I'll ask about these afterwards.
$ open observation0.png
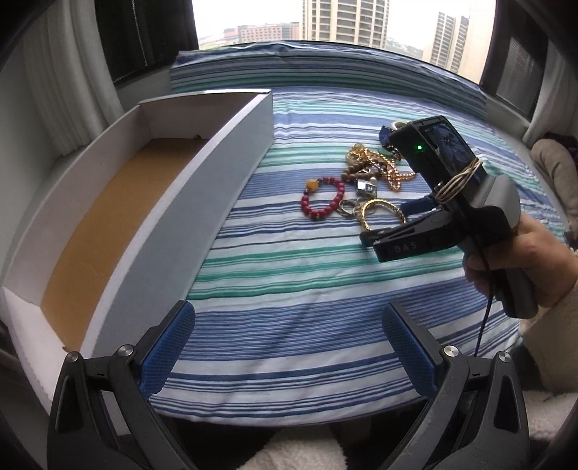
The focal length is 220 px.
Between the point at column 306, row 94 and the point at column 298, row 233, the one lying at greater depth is the point at column 306, row 94.
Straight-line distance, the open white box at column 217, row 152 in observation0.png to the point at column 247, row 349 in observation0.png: 20.1cm.
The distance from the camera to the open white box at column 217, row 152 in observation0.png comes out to 21.5cm.
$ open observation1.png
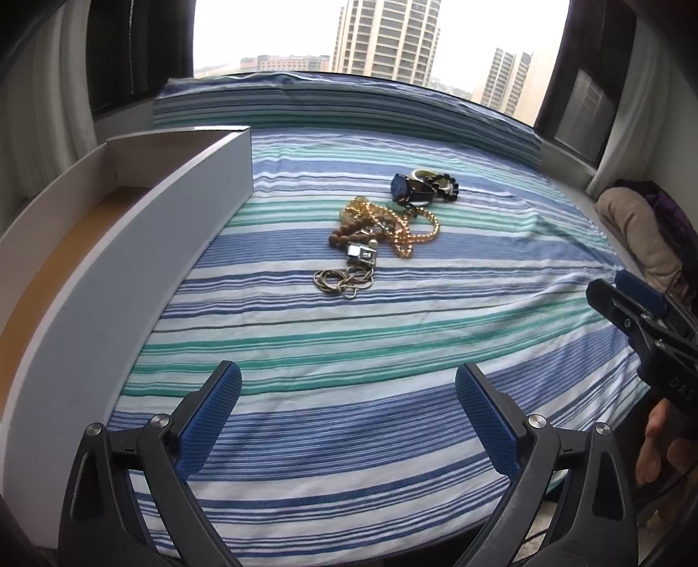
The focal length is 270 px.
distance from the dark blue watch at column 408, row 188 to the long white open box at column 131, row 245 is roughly 34.2cm
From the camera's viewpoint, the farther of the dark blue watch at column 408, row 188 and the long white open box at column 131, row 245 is the dark blue watch.
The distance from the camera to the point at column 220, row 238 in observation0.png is 26.5cm.
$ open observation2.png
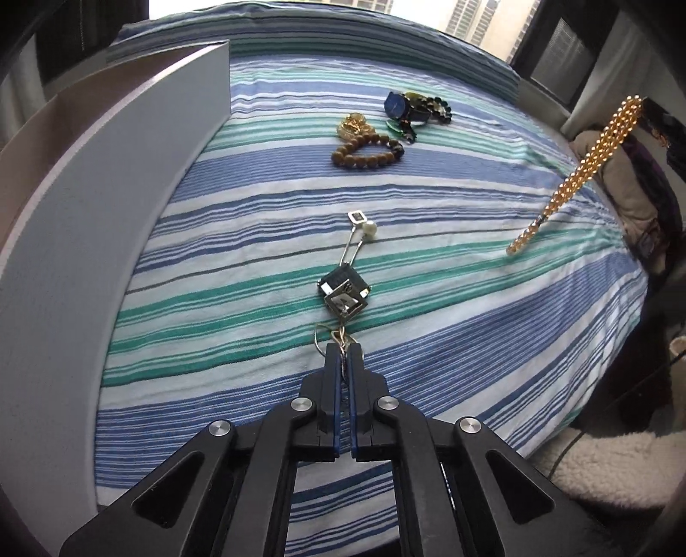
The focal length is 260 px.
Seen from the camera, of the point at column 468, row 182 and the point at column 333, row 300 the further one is the point at column 468, row 182.
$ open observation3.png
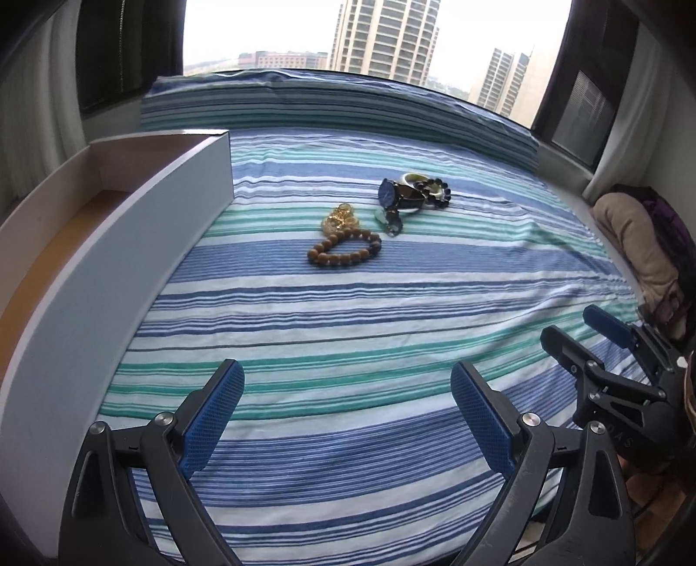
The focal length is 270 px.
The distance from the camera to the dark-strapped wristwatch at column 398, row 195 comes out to 34.4cm.
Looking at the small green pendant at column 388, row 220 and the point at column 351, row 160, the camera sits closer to the small green pendant at column 388, row 220.
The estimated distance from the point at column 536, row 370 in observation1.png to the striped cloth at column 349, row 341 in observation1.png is 20.2cm.
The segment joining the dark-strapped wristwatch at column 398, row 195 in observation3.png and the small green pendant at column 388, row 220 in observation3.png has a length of 4.2cm.
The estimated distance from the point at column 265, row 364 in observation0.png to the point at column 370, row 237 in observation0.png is 17.0cm.
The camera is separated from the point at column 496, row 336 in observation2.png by 17.7cm.
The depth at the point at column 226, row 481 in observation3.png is 13.7cm.
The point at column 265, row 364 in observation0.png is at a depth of 18.6cm.
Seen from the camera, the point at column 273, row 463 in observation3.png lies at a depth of 15.3cm.
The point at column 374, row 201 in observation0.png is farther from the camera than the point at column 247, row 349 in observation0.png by 9.3cm.
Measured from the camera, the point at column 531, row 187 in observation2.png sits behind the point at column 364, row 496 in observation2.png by 19.8cm.
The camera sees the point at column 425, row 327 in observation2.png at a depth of 16.9cm.
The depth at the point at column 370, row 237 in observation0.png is 23.2cm.
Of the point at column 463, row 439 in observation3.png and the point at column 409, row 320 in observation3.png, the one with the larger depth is the point at column 409, row 320 in observation3.png.
